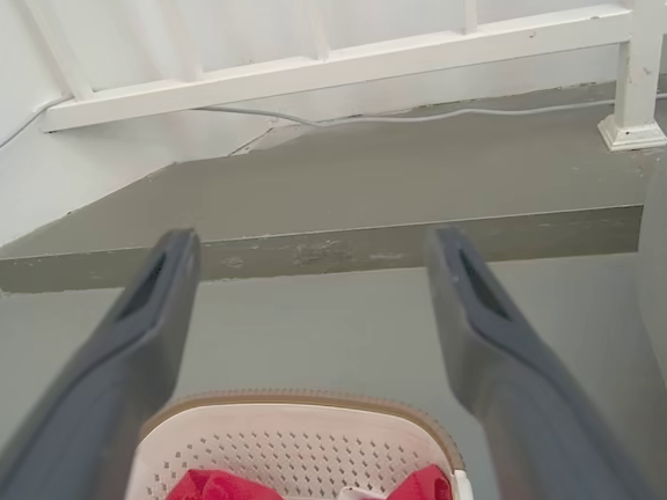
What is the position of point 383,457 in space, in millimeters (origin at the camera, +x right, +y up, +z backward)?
(41, -170, -485)

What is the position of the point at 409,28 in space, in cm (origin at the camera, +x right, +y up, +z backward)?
(13.0, 37.4, -93.6)

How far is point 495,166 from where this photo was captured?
78.3 cm

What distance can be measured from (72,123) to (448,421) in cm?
67.6

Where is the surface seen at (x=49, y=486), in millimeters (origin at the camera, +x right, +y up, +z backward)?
(-32, -26, -63)

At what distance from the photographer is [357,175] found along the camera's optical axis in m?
0.840

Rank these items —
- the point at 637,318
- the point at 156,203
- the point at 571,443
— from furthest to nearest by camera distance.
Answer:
the point at 156,203
the point at 637,318
the point at 571,443

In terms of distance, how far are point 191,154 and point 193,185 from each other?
0.118 metres

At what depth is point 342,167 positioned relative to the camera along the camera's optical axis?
866 millimetres

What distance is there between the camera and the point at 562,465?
0.223ft

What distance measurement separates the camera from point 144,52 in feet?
2.928

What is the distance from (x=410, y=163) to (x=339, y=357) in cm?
31.7

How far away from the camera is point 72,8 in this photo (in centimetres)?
79.2

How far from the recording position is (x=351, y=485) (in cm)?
51.4

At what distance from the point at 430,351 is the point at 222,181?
17.75 inches

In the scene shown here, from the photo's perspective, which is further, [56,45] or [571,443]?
[56,45]

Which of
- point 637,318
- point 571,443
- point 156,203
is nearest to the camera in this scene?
point 571,443

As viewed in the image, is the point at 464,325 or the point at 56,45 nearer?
the point at 464,325

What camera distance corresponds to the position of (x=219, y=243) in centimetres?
78.2

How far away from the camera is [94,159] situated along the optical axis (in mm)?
918

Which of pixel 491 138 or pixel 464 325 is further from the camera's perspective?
pixel 491 138

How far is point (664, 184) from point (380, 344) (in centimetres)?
34.6

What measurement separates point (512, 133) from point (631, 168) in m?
0.173
